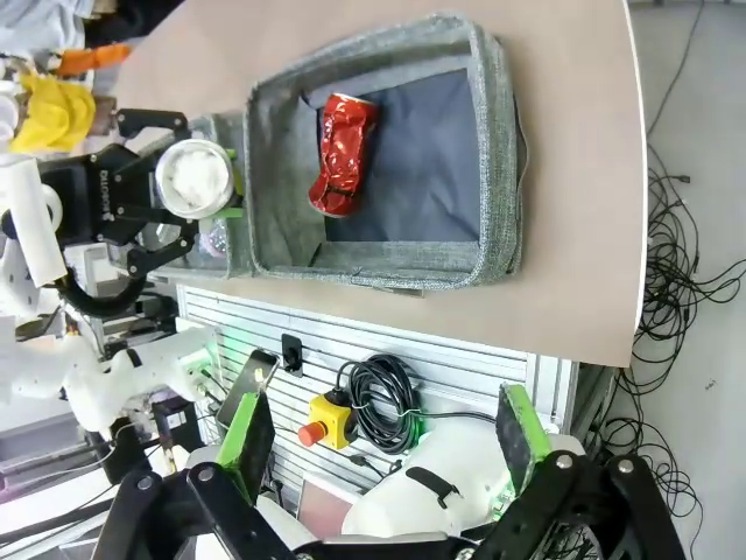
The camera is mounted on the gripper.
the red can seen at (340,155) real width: 0.049 meters
